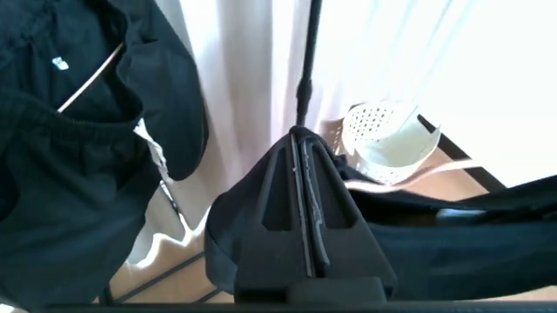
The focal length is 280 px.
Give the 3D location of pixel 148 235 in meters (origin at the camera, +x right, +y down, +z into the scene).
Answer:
(-0.518, 0.321, 1.142)

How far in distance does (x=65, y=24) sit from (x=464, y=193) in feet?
5.405

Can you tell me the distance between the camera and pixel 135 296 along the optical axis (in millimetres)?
1095

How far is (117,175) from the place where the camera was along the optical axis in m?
0.427

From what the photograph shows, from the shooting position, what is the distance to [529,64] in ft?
3.516

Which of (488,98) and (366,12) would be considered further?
(488,98)

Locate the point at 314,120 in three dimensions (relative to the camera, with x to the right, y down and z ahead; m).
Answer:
(0.145, -0.136, 1.090)

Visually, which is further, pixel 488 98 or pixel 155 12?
pixel 488 98

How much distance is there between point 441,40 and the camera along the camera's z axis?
3.822ft

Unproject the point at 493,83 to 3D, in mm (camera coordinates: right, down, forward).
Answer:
(930, -312, 1208)

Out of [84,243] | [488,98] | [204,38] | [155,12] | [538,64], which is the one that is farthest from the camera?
[488,98]

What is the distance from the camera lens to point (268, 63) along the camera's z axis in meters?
0.764

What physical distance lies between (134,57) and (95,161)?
0.176 m

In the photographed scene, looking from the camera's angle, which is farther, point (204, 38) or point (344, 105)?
point (344, 105)

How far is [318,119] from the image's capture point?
1114 millimetres

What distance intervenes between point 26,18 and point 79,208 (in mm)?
232

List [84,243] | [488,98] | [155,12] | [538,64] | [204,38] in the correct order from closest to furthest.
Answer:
1. [84,243]
2. [155,12]
3. [204,38]
4. [538,64]
5. [488,98]

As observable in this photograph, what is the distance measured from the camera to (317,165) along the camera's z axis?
0.110 metres

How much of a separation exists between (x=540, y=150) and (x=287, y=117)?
103.8 cm

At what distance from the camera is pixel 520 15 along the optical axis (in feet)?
3.410

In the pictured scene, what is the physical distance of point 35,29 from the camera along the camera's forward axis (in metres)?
0.337

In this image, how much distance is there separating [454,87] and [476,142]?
289 millimetres

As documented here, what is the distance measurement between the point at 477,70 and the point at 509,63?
0.428ft
